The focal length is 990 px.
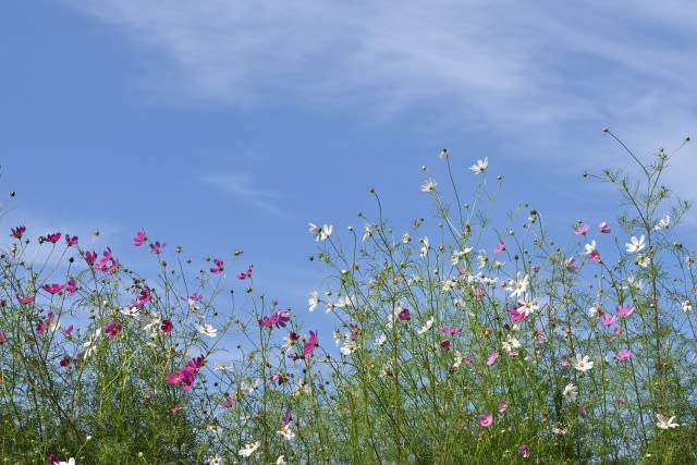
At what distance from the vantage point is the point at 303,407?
4527 millimetres

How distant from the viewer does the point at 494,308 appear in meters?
4.65

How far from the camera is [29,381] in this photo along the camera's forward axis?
4.31 m

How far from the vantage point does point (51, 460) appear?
365 centimetres

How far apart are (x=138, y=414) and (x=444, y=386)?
1.44 meters

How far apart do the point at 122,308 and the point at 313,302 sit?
3.40ft

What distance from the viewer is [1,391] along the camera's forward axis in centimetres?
454

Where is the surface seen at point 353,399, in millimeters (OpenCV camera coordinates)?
(21, 724, 4312)

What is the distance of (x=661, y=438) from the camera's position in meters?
4.35

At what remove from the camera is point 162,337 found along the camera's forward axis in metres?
4.59

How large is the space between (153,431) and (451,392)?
54.2 inches

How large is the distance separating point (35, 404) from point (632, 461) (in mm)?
2680

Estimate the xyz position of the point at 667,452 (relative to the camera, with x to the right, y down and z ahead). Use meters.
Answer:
(1.37, 0.95, 4.27)

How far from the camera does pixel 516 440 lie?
4242mm

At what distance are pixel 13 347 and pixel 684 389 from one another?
10.1 feet

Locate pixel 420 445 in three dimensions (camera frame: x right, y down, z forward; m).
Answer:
(0.31, 0.92, 4.30)

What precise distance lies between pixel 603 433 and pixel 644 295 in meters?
0.77

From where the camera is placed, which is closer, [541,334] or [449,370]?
[449,370]

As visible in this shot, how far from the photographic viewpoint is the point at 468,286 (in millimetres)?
4766
